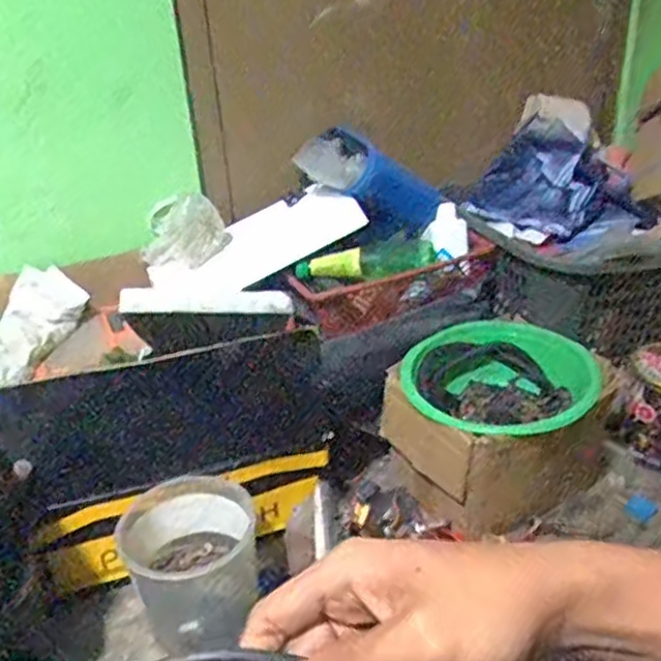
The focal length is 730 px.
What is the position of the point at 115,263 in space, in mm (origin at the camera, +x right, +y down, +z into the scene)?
(-332, -104, 1129)

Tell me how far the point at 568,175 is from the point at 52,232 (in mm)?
840

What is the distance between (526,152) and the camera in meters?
1.275

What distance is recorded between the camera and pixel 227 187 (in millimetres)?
1211

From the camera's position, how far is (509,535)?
3.311 ft

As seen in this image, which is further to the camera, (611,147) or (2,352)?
(611,147)

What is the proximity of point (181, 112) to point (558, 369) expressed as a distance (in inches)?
26.42

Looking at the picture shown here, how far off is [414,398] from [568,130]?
58.3 centimetres

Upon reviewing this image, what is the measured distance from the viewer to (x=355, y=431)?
1059mm

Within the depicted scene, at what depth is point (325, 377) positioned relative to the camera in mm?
1042

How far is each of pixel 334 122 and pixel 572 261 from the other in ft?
1.412

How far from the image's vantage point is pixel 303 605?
303mm

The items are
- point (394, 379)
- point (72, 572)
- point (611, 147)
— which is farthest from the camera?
point (611, 147)

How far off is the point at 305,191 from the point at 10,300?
47.5cm

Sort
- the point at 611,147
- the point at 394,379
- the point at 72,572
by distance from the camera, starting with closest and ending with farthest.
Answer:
the point at 72,572 < the point at 394,379 < the point at 611,147

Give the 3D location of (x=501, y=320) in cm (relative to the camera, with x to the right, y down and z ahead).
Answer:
(26.2, -1.6, 111.9)

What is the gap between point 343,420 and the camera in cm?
105.3

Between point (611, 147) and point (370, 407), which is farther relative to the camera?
point (611, 147)

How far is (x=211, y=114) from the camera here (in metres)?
1.137

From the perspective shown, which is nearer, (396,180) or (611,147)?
(396,180)

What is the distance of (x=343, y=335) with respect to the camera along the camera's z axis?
1038mm

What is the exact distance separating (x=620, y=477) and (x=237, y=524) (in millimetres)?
584

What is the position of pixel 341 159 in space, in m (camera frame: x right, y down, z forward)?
(0.017, -0.250, 1.074)
